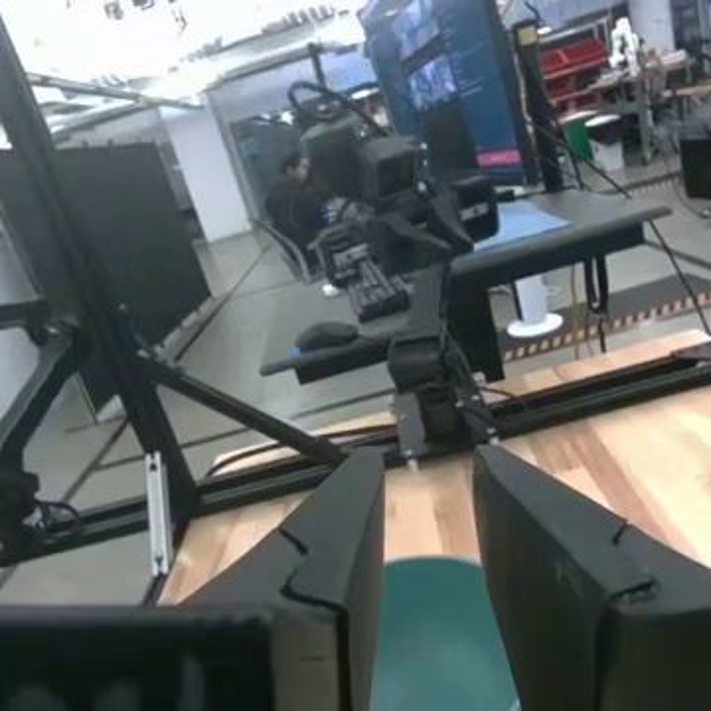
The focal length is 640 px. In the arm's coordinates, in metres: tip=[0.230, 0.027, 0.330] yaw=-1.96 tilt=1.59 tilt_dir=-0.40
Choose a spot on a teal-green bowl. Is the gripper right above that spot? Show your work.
Teal-green bowl: at (439, 670)
Where the gripper would land: below the picture
Error right in the picture: about -0.022 m
Error up in the picture: about 0.193 m
Picture right, in the arm's axes = (cos(yaw), sin(yaw)) = (cos(-1.96), sin(-1.96)) = (-0.379, -0.925)
Picture up, in the arm's axes = (-sin(yaw), cos(yaw)) = (0.925, -0.379)
Move = error right * picture right + error up * picture up = -0.022 * (-0.379, -0.925) + 0.193 * (0.925, -0.379) = (0.187, -0.053) m
Goal = tip + move = (0.230, 0.027) + (0.187, -0.053) = (0.417, -0.026) m
Length of the move = sqrt(0.187^2 + (-0.053)^2) = 0.194 m
Lined up (within 0.02 m)? 0.194 >= 0.02, so no
